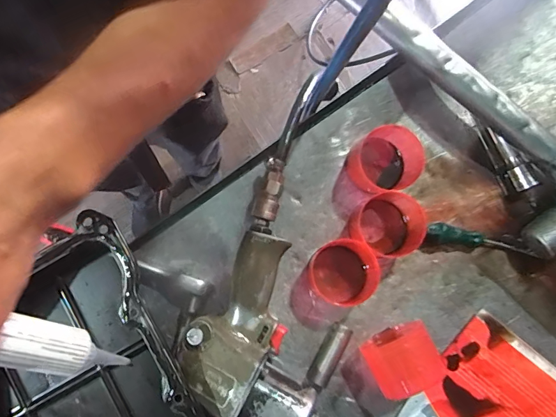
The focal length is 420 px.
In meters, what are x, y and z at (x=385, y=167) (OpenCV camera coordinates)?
(0.120, -0.046, 0.489)

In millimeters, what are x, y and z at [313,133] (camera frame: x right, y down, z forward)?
(37, -82, 471)

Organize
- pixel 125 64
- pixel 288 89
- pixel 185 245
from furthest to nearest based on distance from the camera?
pixel 288 89 > pixel 185 245 > pixel 125 64

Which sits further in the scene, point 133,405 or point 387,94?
point 387,94

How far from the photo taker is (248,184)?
46.2cm

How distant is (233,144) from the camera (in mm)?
1364

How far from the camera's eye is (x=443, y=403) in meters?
0.448

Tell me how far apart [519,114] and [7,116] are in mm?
449

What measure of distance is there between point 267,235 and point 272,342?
103 millimetres

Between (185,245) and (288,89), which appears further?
(288,89)

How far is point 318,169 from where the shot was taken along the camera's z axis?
1.559ft

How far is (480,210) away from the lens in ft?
1.583

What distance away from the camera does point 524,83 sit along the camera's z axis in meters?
0.509

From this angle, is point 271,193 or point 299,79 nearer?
point 271,193

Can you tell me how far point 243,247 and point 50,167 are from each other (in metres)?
0.227

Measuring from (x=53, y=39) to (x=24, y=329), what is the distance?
0.179 metres

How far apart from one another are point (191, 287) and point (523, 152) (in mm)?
372

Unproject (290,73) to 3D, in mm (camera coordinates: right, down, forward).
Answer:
(36, -437, 1389)

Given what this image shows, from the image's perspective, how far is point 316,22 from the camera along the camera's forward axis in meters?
1.381

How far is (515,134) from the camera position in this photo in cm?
45.7

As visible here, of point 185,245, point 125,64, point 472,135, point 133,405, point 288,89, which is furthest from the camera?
point 288,89

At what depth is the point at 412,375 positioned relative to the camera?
445 millimetres

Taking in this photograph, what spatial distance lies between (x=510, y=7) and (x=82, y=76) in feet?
1.628
